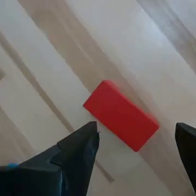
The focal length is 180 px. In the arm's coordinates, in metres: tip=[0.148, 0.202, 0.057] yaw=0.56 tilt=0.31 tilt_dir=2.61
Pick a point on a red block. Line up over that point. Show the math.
Red block: pixel (121, 115)
Where the gripper would land: (140, 118)
Offset right in the image ≈ -0.016 m
Offset up in the image ≈ 0.003 m
Image right, in the arm's axes = (cos(yaw), sin(yaw)) = (cos(0.56), sin(0.56)) = (0.847, 0.531)
Image up, in the arm's axes = (-sin(yaw), cos(yaw)) = (-0.531, 0.847)
Move = offset right × image right + offset up × image up = -0.016 × (0.847, 0.531) + 0.003 × (-0.531, 0.847) = (-0.015, -0.006) m
New position = tip + move = (0.148, 0.202) + (-0.015, -0.006) = (0.133, 0.196) m
Length of the move = √((-0.015)² + (-0.006)²) = 0.016 m
Lined up to begin with (within 0.02 m)? 0.016 < 0.02, so yes
